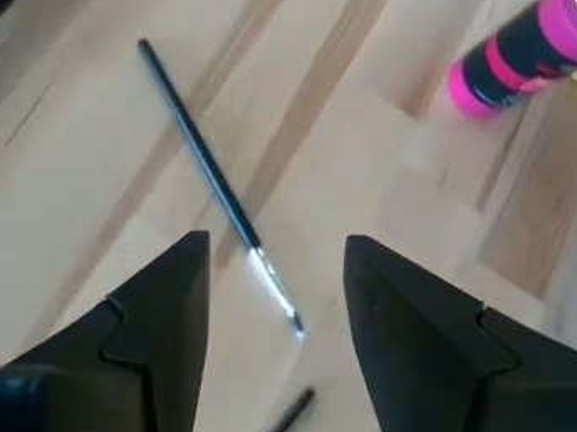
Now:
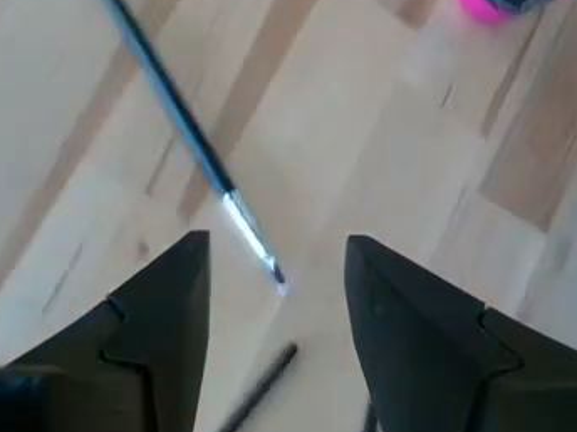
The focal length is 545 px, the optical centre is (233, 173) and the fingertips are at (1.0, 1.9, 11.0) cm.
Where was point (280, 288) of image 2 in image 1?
[299, 335]
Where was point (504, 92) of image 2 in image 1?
[495, 175]
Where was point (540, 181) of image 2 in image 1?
[533, 254]
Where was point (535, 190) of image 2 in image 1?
[529, 262]
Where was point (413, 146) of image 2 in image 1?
[416, 218]
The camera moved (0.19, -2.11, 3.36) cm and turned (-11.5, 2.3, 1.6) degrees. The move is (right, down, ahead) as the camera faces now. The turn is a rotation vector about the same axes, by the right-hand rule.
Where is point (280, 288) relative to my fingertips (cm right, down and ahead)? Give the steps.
In image 1: (299, 335)
Lens distortion: small
Without the rotation = (299, 335) rotated by (11.5, -2.3, -1.6) degrees = (278, 219)
Disparity in y = 219 - 288 = -69 px
Pixels from centre = 219 - 173 = 46 px
Depth = (focal length · move down - pixels from centre · move ahead) / disparity = (545 · (-2.11) - 46 · 3.36) / (-69) = (-1149.95 - 154.56) / (-69) = -1304.51 / (-69) = 18.9 cm
Right of the camera = (x - centre x) · depth / focal length = (280 - 233) · 18.9 / 545 = 1.6 cm
Down from the camera = (y - centre y) · depth / focal length = (288 - 173) · 18.9 / 545 = 4.0 cm
Offset = (right, down, depth) - fingertips = (1.6, 4.0, 18.9) - (1.0, 1.9, 11.0) = (0.6, 2.1, 7.9) cm
Between the fingers? no
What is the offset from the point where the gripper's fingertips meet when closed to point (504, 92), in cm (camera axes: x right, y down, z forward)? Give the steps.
In image 1: (495, 175)
Lens distortion: small
Without the rotation = (495, 175) rotated by (11.5, -2.3, -1.6) degrees = (472, 58)
Disparity in y = 58 - 92 = -34 px
Pixels from centre = 58 - 173 = -115 px
Depth = (focal length · move down - pixels from centre · move ahead) / disparity = (545 · (-2.11) - (-115) · 3.36) / (-34) = (-1149.95 - (-386.4)) / (-34) = -763.55 / (-34) = 22.5 cm
Right of the camera = (x - centre x) · depth / focal length = (504 - 233) · 22.5 / 545 = 11.2 cm
Down from the camera = (y - centre y) · depth / focal length = (92 - 173) · 22.5 / 545 = -3.3 cm
Offset = (right, down, depth) - fingertips = (11.2, -3.3, 22.5) - (1.0, 1.9, 11.0) = (10.2, -5.2, 11.5) cm
Between the fingers? no
